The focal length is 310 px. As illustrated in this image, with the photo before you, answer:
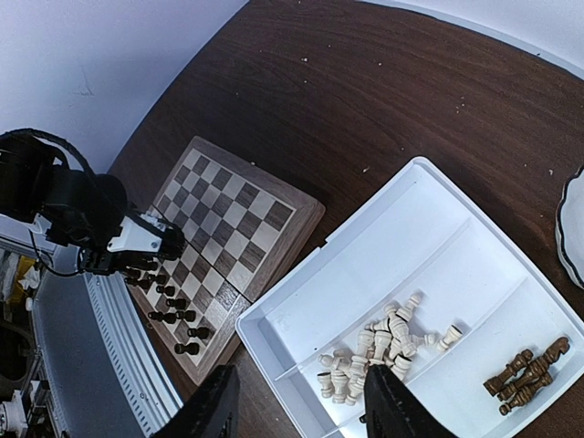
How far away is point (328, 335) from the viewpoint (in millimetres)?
320

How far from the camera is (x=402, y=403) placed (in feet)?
0.22

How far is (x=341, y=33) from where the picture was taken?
0.47 m

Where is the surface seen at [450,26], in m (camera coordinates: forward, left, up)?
(0.375, -0.237, 0.295)

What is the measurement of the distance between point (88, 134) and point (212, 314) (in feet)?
2.02

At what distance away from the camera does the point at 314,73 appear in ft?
1.52

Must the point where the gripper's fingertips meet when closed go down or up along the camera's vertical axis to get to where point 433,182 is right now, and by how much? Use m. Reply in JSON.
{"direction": "up", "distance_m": 0.089}

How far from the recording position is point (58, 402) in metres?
0.54

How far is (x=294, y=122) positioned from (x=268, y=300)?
10.19 inches

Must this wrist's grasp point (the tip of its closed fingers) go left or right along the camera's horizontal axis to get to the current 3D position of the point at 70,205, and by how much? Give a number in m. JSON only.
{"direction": "left", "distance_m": 0.204}

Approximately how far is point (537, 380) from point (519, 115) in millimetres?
293

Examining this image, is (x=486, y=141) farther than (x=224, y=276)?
No

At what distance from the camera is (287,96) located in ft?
1.55

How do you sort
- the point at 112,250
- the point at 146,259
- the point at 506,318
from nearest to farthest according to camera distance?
1. the point at 506,318
2. the point at 112,250
3. the point at 146,259

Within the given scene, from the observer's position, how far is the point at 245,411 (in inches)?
13.12

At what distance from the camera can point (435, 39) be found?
0.38 m

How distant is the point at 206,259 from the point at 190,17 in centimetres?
62.2

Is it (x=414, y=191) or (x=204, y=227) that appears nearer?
(x=414, y=191)

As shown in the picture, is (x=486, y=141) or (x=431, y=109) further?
(x=431, y=109)

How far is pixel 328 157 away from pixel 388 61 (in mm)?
179

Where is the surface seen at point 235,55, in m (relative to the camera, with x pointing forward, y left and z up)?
(0.592, 0.130, 0.345)

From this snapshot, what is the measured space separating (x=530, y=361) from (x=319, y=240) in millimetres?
270

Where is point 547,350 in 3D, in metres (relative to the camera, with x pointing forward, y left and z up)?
(0.203, -0.233, -0.125)

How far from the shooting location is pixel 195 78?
0.64 m

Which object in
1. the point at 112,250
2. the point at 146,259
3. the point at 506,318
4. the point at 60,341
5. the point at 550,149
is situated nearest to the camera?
the point at 506,318

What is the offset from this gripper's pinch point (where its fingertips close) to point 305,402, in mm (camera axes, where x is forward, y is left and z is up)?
(209, -8, -152)

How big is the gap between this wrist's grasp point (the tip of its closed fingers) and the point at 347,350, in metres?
0.23
